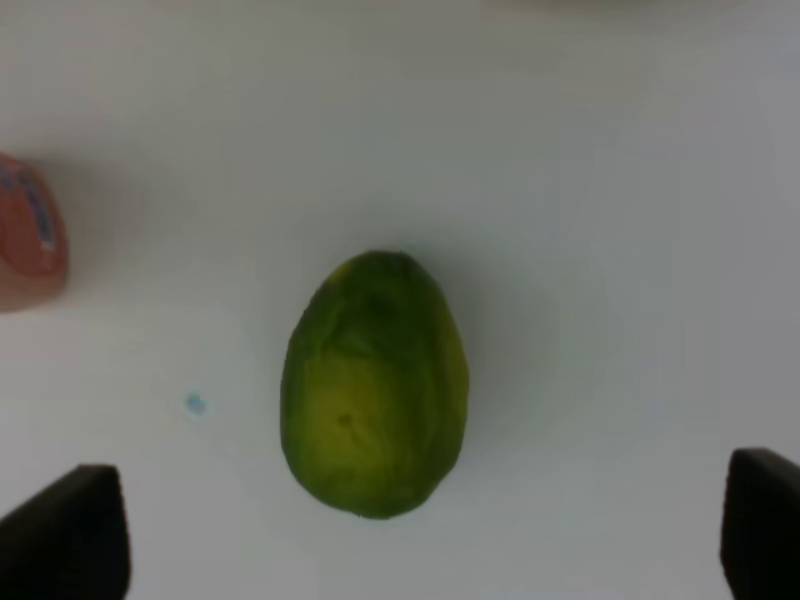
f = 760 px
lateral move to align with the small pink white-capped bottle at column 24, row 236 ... Left 12.0 centimeters.
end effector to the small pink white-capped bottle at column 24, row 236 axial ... 14.2 centimeters.
